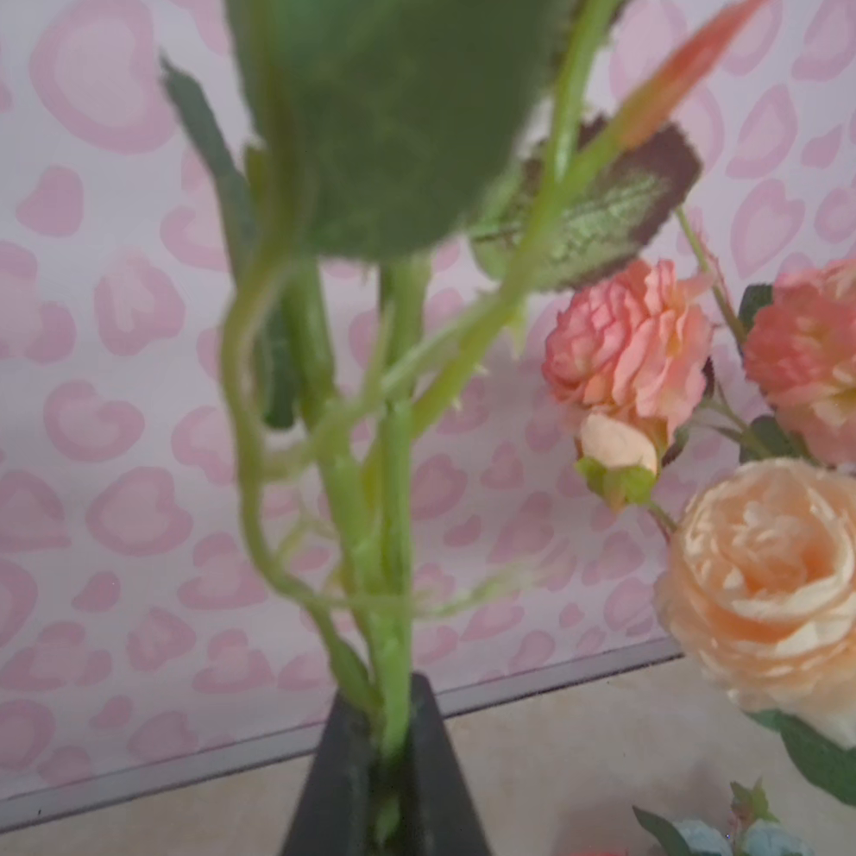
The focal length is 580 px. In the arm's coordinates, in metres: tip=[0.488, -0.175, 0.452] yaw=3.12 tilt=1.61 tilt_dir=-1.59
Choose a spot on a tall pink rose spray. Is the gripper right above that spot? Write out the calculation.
Tall pink rose spray: at (396, 487)
Spot straight below the gripper: (375, 711)
Gap right in the picture ≈ -0.002 m
Gap up in the picture ≈ 0.004 m
Picture right, in the arm's axes = (cos(yaw), sin(yaw)) = (cos(3.12), sin(3.12)) = (-1.000, 0.022)
Picture up, in the arm's axes = (-sin(yaw), cos(yaw)) = (-0.022, -1.000)
Move = gap right × picture right + gap up × picture up = -0.002 × (-1.000, 0.022) + 0.004 × (-0.022, -1.000) = (0.002, -0.004) m
New position = tip + move = (0.488, -0.175) + (0.002, -0.004) = (0.490, -0.179) m
Length of the move = √(0.002² + (-0.004)²) = 0.004 m
Lined up (within 0.02 m)? 0.004 < 0.02, so yes
